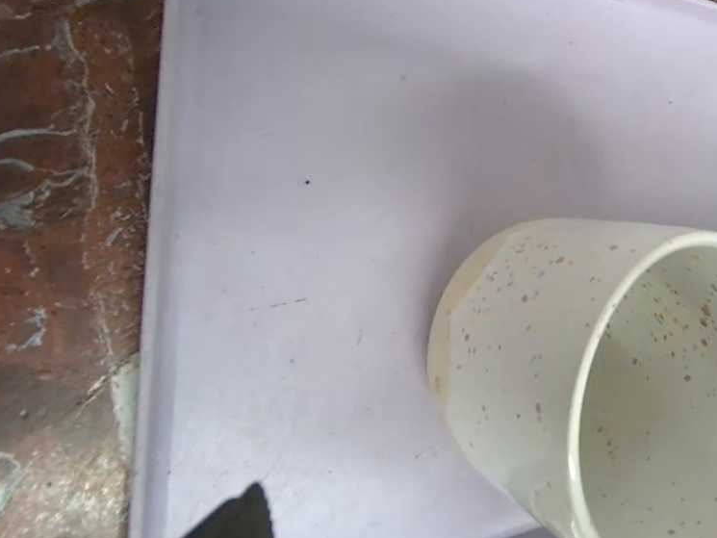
what depth is the speckled cream-white cup at (611, 389) at
Report lengths in centimeters. Return JSON.
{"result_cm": 24.6}

For the log: distance between the point at (442, 530) and the speckled cream-white cup at (611, 389)? Report lengths in centimeters. Return JSON.
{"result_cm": 7.9}

What's the camera's distance to the point at (353, 12)? Report lengths in centimeters. Return JSON.
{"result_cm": 21.8}

From the camera, how far is the point at (621, 413)? Report lengths in centimeters. Return JSON.
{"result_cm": 23.8}

